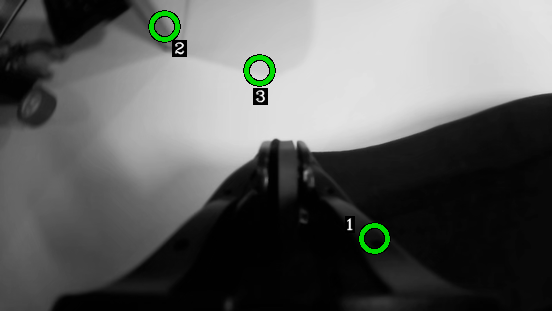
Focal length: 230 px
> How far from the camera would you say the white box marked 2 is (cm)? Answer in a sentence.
It's about 27 centimetres away.
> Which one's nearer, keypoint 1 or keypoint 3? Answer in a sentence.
Keypoint 1 is the nearer one.
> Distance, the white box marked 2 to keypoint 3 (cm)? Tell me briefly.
13 centimetres or so.
